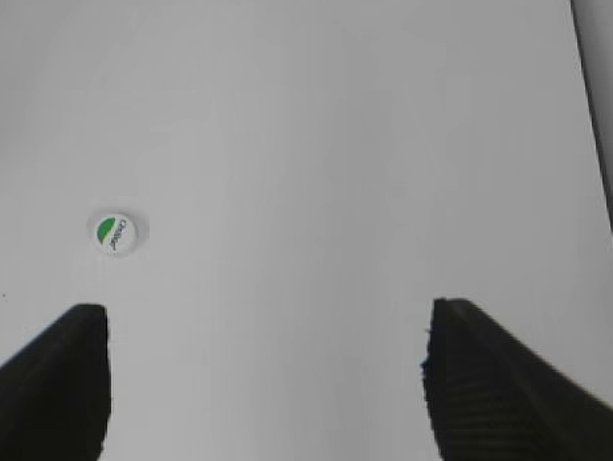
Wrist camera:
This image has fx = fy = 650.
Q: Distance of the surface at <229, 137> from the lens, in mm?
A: 502 millimetres
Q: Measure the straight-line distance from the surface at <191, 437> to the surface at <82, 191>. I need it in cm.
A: 19 centimetres
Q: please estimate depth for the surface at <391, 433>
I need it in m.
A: 0.46 metres
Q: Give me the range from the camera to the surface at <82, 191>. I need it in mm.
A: 475 millimetres
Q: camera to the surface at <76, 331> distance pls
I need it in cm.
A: 10 centimetres
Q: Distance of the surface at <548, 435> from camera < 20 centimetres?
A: Yes
